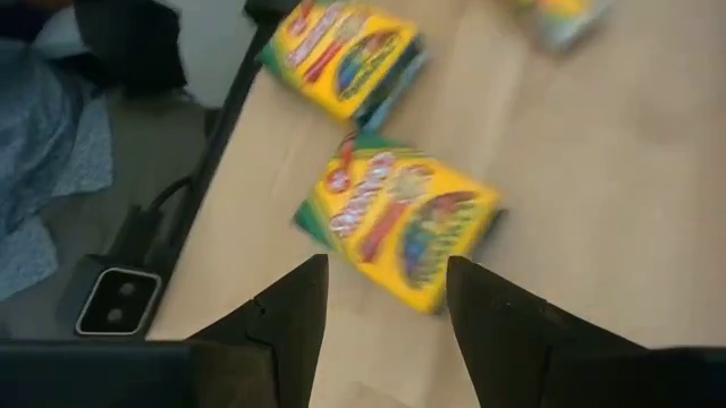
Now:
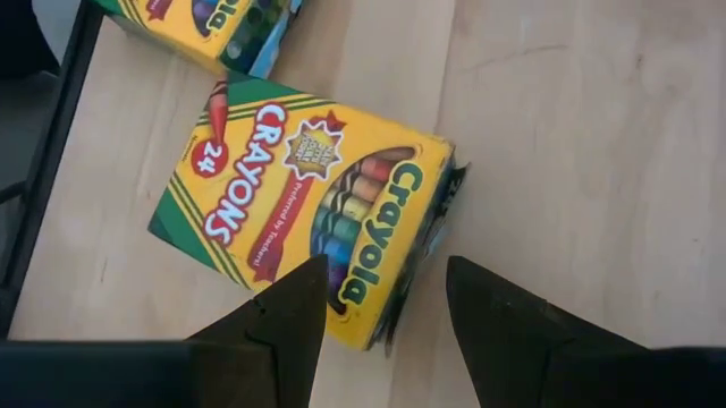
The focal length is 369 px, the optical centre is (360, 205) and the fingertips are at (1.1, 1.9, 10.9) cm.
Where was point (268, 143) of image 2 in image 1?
[379, 177]
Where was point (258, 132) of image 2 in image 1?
[373, 168]
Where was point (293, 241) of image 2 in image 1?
[388, 241]
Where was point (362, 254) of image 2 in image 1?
[432, 254]
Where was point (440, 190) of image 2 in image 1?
[487, 222]
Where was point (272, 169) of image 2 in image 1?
[380, 194]
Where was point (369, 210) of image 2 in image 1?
[440, 227]
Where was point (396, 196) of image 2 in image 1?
[460, 221]
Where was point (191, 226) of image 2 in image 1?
[322, 223]
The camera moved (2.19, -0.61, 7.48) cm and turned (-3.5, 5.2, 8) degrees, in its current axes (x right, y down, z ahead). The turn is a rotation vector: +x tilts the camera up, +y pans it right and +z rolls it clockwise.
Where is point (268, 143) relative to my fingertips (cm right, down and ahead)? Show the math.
Same point in image 1: (379, 177)
Lens distortion: small
With the camera's turn undone = (379, 177) rotated by (3.5, -5.2, -8) degrees = (340, 154)
Parallax in x = 340 − 268 = 72 px
Pixels from centre = 340 − 360 = -20 px
Depth = (focal length × move right − pixels from centre × move ahead) / parallax = (369 × 2.19 − (-20) × 7.48) / 72 = (808.11 − (-149.6)) / 72 = 957.71 / 72 = 13.3 cm
Right of the camera = (x − centre x) × depth / focal length = (268 − 360) × 13.3 / 369 = -3.3 cm
Down from the camera = (y − centre y) × depth / focal length = (143 − 205) × 13.3 / 369 = -2.2 cm
From the fingertips = (right, down, depth) − fingertips = (-3.3, -2.2, 13.3) − (1.1, 1.9, 10.9) = (-4.4, -4.1, 2.4) cm
Would closing now pinch that exact spot? no
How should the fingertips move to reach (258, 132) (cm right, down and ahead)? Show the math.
Same point in image 1: (373, 168)
Lens distortion: small
With the camera's turn undone = (373, 168) rotated by (3.5, -5.2, -8) degrees = (333, 146)
Parallax in x = 333 − 258 = 75 px
Pixels from centre = 333 − 360 = -27 px
Depth = (focal length × move right − pixels from centre × move ahead) / parallax = (369 × 2.19 − (-27) × 7.48) / 75 = (808.11 − (-201.96)) / 75 = 1010.07 / 75 = 13.5 cm
Right of the camera = (x − centre x) × depth / focal length = (258 − 360) × 13.5 / 369 = -3.7 cm
Down from the camera = (y − centre y) × depth / focal length = (132 − 205) × 13.5 / 369 = -2.7 cm
From the fingertips = (right, down, depth) − fingertips = (-3.7, -2.7, 13.5) − (1.1, 1.9, 10.9) = (-4.8, -4.6, 2.6) cm
Would closing now pinch that exact spot? no
